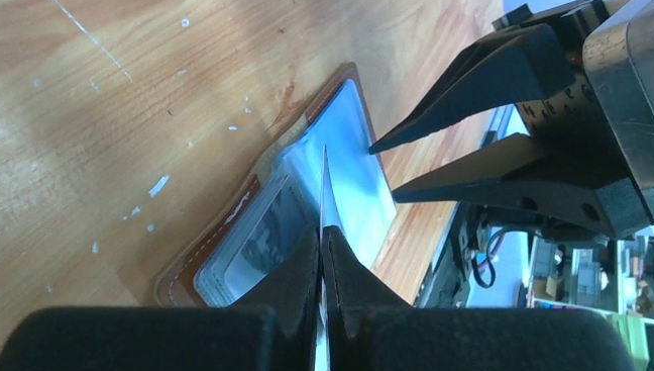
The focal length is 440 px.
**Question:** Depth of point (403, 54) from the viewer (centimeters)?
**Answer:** Approximately 30.0 centimeters.

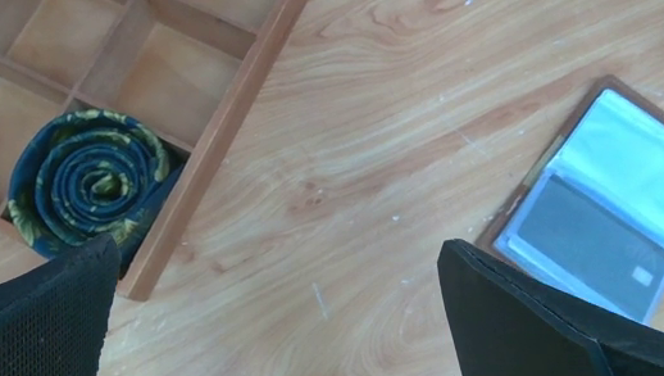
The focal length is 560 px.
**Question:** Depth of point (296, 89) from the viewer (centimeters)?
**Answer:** Approximately 37.6 centimeters.

